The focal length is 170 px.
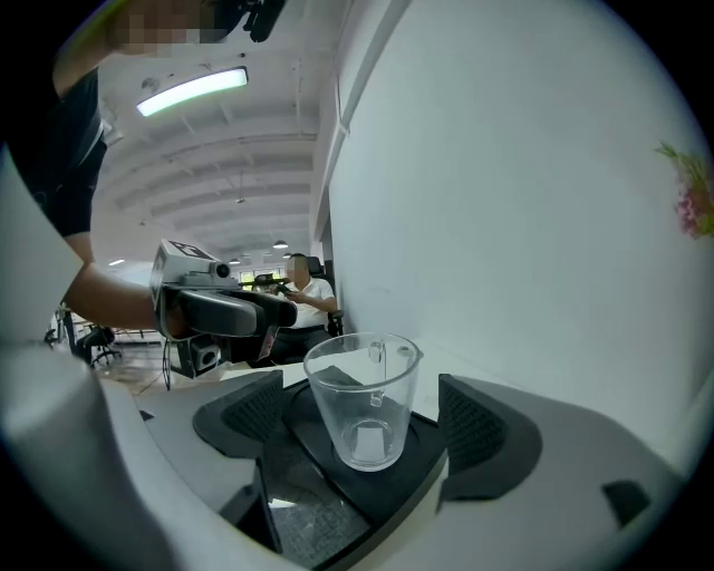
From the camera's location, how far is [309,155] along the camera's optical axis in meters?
2.920

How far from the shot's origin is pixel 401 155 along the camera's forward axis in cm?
52.2

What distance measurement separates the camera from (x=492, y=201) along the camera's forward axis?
26.4 centimetres

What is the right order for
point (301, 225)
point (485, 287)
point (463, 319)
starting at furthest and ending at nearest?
point (301, 225), point (463, 319), point (485, 287)

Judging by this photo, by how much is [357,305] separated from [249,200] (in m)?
5.112

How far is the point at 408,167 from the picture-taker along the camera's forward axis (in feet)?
1.633

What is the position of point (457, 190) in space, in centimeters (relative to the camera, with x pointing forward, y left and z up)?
(34.1, -24.2, 23.9)

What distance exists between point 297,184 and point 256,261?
3.308 meters

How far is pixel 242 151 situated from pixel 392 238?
3.601 m

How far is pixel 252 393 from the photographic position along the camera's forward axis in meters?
0.056

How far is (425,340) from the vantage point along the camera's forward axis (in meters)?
0.532

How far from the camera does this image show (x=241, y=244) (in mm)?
5486

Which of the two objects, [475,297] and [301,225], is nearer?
[475,297]

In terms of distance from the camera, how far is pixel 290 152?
270.1 cm

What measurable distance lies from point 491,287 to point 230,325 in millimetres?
422

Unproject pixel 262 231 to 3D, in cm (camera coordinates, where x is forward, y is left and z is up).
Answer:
(534.7, 337.6, 203.0)

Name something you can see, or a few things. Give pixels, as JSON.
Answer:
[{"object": "cup", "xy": [363, 405]}]

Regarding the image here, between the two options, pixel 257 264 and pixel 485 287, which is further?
pixel 257 264
